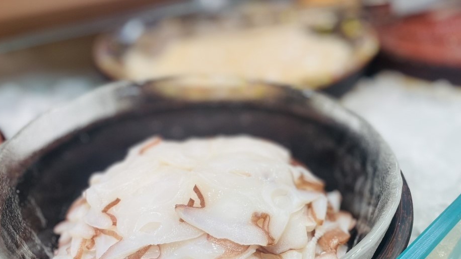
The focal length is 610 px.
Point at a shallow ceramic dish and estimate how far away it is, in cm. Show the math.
Position in the image: (241, 22)
Edge pixels: (95, 41), (377, 39)
Size in the image = √((377 − 95)² + (41 − 39)²) = 282 px
Physical size ≈ 26.0 cm
Depth = focal length × physical size ÷ size in the image = 610 × 26.0 ÷ 282 = 56.2 cm
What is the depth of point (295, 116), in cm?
36.4
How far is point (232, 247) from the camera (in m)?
0.256
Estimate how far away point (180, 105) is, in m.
0.385
